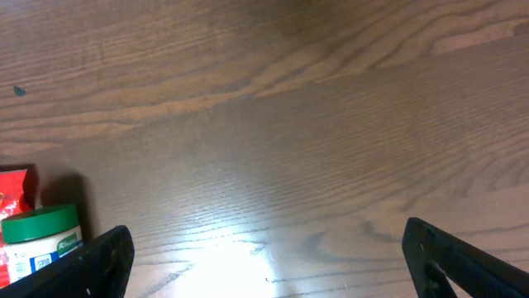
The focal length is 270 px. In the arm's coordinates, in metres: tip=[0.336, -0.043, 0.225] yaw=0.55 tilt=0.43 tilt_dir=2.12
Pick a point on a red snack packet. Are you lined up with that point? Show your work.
Red snack packet: pixel (13, 205)
Where the gripper would land: (263, 177)
Error right in the picture ≈ -0.288 m
Error up in the picture ≈ -0.032 m
Picture right, in the arm's axes = (cos(yaw), sin(yaw)) = (cos(0.55), sin(0.55)) = (0.853, 0.523)
Picture up, in the arm's axes = (-sin(yaw), cos(yaw)) = (-0.523, 0.853)
Move = error right × picture right + error up × picture up = -0.288 × (0.853, 0.523) + (-0.032) × (-0.523, 0.853) = (-0.229, -0.178) m
Goal = tip + move = (0.336, -0.043) + (-0.229, -0.178) = (0.107, -0.221) m
Length of the move = √((-0.229)² + (-0.178)²) = 0.290 m
Lined up (within 0.02 m)? 0.290 ≥ 0.02, so no
